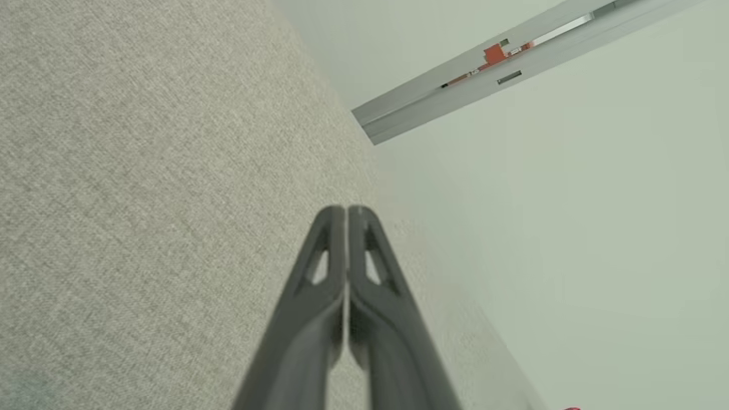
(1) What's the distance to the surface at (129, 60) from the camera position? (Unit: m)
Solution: 0.22 metres
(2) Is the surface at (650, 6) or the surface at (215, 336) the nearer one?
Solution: the surface at (215, 336)
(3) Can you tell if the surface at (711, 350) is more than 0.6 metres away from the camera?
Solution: yes
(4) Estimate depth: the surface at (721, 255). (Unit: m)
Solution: 0.87 metres
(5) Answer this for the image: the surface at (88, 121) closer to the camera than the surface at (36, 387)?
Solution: no
